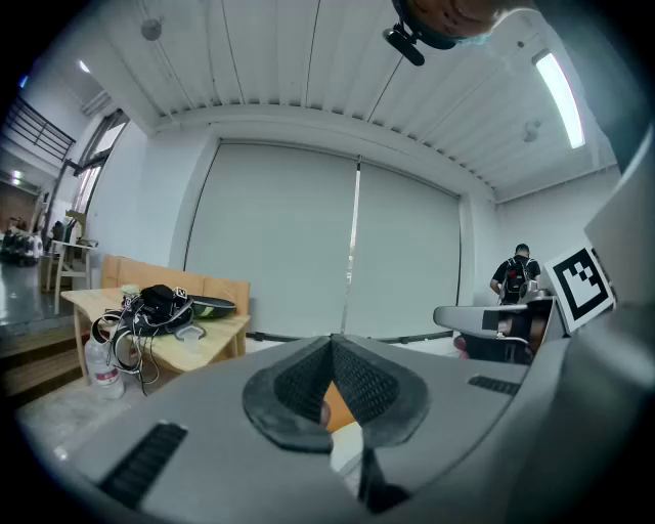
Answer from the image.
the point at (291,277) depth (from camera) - 1.49 meters.
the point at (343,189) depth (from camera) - 1.65 meters.
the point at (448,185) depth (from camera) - 1.96 meters.
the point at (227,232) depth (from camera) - 1.41 meters.
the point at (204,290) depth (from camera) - 1.10 meters.
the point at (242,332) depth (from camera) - 1.12 meters.
